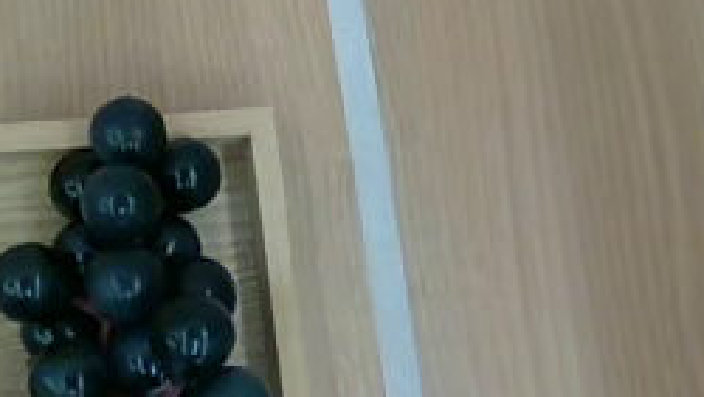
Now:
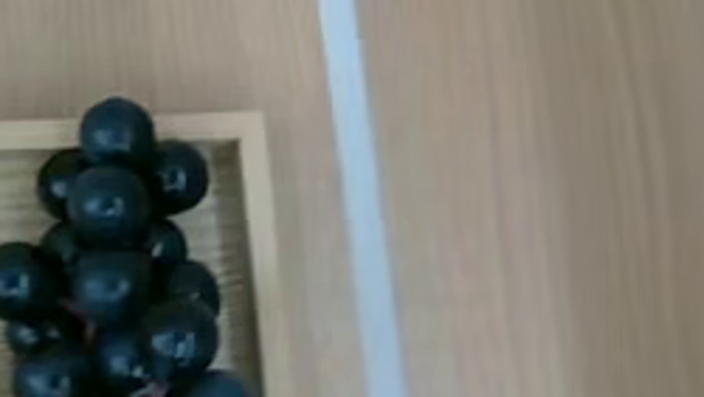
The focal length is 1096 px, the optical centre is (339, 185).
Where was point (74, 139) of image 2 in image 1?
[85, 139]
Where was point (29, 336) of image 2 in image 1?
[44, 336]
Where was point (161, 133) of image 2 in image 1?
[172, 131]
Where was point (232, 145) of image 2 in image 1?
[243, 141]
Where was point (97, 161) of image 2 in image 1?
[108, 161]
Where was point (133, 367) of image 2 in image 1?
[149, 365]
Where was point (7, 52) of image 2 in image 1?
[16, 53]
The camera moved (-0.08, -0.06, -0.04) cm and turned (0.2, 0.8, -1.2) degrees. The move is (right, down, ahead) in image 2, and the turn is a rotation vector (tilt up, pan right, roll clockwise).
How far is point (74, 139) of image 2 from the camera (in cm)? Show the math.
Same point in image 1: (85, 139)
Lens distortion: small
With the camera's turn undone = (85, 139) rotated by (-0.2, -0.8, 1.2) degrees = (70, 137)
Disparity in x = 70 - 74 = -4 px, too small to triangulate
Depth by eye ≈ 30.7 cm
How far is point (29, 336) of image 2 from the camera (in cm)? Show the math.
Same point in image 1: (44, 336)
Lens distortion: small
With the camera's turn undone = (44, 336) rotated by (-0.2, -0.8, 1.2) degrees = (24, 334)
Disparity in x = 24 - 29 = -5 px, too small to triangulate
Depth by eye ≈ 28.9 cm
